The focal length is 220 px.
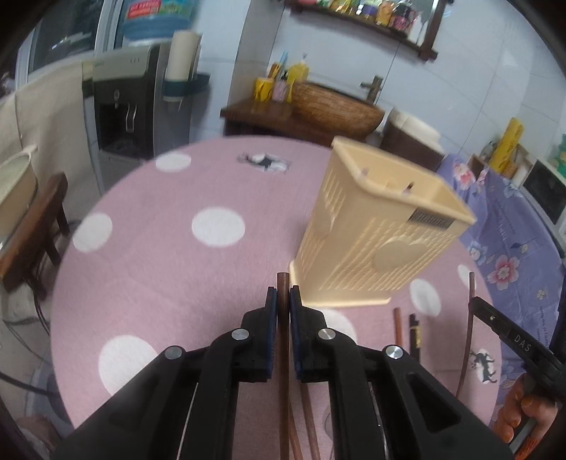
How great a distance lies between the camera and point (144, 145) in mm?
573

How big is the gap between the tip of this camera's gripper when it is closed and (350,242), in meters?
0.06

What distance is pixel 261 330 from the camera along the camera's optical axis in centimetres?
7.9

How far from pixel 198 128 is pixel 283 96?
41.5 centimetres

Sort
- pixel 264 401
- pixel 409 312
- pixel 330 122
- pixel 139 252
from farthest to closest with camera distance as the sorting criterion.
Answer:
1. pixel 330 122
2. pixel 409 312
3. pixel 139 252
4. pixel 264 401

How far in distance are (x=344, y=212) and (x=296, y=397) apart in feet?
0.53

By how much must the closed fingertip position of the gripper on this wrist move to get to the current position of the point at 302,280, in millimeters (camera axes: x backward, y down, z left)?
(-83, 8, -19)

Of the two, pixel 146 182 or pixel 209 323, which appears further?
pixel 146 182

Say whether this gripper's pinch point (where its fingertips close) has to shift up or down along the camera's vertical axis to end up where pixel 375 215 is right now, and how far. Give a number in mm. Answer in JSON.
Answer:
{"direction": "up", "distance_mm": 48}

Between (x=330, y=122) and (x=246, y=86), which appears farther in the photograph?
(x=246, y=86)

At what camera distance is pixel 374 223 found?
0.439ft

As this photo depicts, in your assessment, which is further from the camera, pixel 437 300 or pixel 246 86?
pixel 246 86

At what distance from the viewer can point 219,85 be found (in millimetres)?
645

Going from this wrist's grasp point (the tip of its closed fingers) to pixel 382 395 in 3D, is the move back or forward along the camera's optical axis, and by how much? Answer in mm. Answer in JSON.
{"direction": "back", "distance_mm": 80}

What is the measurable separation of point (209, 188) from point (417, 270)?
1.002 feet

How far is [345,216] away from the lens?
5.32 inches

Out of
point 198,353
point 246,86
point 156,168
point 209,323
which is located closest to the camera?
point 198,353

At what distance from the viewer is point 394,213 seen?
0.13m

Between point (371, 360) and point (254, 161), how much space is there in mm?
408

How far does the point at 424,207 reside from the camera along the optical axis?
124 millimetres

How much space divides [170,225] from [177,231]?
1.5cm

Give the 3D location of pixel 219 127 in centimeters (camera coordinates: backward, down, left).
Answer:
(-77.2, -44.5, 26.1)

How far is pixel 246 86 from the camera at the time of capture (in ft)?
2.48

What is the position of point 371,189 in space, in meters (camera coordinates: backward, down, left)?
(-0.112, -0.027, -0.049)

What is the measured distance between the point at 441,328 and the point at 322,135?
641 millimetres

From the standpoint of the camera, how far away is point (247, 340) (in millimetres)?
71

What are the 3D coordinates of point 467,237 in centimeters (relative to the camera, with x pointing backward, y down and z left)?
(-68.7, 0.1, -79.5)
